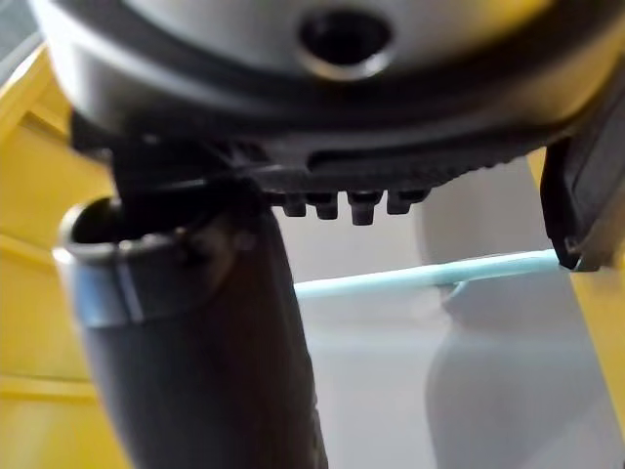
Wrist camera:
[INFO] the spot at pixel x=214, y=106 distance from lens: 82 mm
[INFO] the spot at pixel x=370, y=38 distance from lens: 76 mm
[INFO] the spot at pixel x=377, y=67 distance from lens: 79 mm
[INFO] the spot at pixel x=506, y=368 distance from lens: 156 mm
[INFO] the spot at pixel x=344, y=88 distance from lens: 80 mm
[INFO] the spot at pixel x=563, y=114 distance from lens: 45 mm
